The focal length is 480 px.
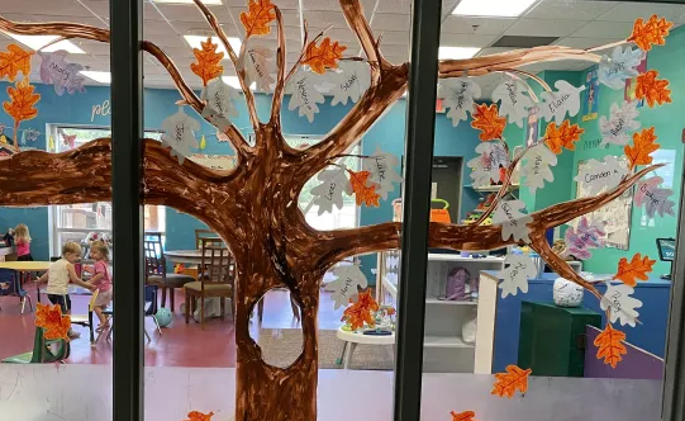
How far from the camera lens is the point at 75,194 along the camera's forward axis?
1511 millimetres

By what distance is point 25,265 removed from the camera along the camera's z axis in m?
1.61

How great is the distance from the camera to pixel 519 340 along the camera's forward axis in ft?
6.34

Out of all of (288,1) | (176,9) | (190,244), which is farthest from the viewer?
(190,244)

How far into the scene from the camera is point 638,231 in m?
1.94

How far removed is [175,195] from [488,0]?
116cm

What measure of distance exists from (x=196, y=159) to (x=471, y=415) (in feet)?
4.14

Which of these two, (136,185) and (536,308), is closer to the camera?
(136,185)

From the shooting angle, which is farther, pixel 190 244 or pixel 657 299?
pixel 190 244

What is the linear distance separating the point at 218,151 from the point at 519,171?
982mm

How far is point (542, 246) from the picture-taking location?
5.18 feet

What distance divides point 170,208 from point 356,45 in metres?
0.79

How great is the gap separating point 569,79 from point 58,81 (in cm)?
161

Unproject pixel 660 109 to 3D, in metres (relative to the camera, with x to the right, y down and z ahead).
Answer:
(1.03, -0.32, 1.59)

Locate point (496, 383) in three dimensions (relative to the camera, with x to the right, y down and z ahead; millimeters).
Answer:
(529, 595, 1621)

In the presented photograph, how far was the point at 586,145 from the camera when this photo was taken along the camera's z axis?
62.1 inches

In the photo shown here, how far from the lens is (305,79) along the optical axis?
1.49 m

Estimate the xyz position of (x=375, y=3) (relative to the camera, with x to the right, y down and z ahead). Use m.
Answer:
(0.10, -0.63, 1.49)

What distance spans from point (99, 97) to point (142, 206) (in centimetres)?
35

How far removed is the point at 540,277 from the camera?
1676mm

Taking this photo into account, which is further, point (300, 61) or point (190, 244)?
point (190, 244)

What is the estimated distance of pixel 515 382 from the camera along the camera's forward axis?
1.62 metres

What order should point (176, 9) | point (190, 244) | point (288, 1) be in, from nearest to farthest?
1. point (288, 1)
2. point (176, 9)
3. point (190, 244)
